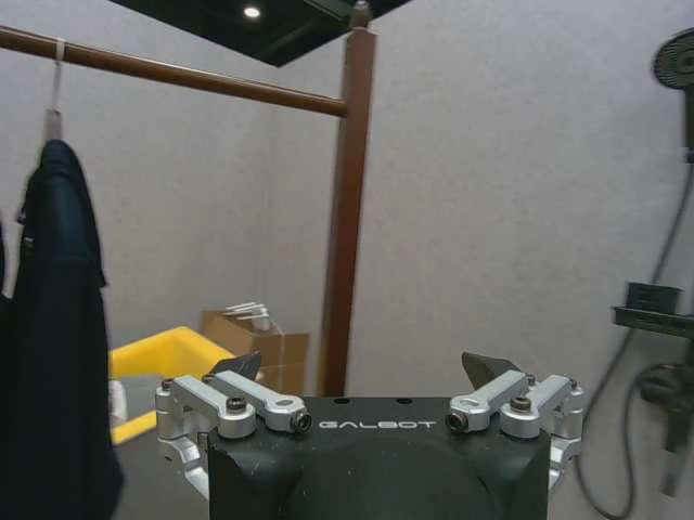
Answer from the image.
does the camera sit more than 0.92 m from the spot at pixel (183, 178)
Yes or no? Yes
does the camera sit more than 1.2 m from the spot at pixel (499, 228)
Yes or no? No
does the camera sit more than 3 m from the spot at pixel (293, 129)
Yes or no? No
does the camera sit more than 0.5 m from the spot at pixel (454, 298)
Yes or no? Yes
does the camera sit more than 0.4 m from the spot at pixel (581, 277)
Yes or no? Yes
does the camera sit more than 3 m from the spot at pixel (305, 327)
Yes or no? No
